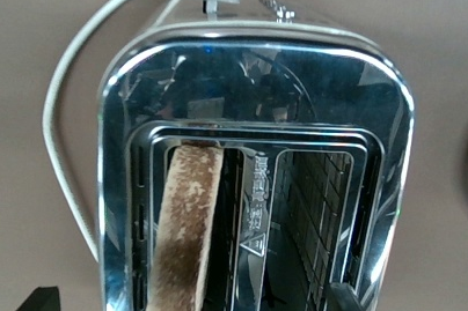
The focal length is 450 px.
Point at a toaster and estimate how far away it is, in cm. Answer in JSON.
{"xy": [261, 79], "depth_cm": 19.6}
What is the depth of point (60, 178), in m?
0.403
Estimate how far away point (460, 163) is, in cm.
42.7
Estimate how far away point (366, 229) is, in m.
0.230
